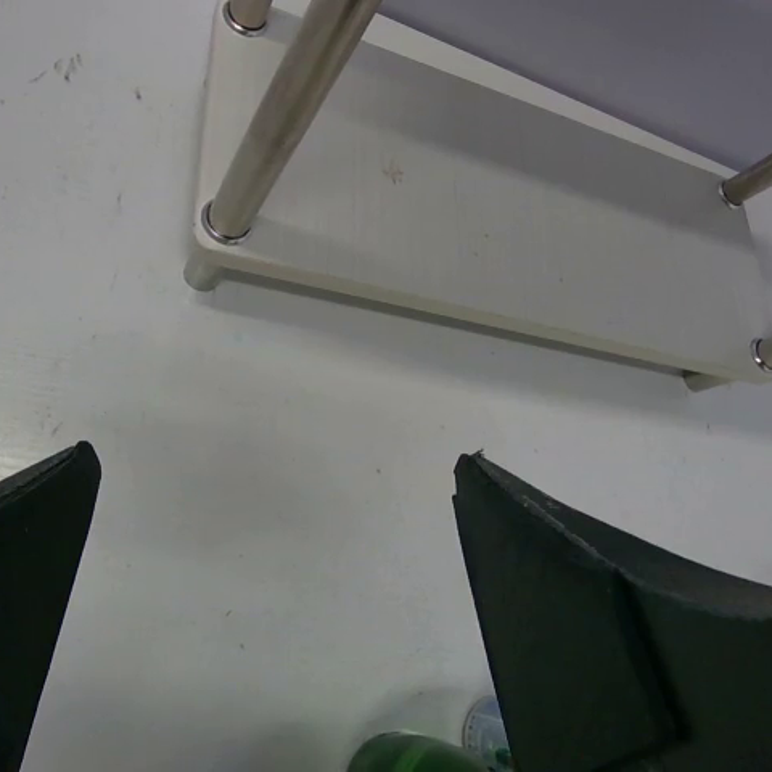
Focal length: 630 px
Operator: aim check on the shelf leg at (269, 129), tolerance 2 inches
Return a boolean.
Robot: true
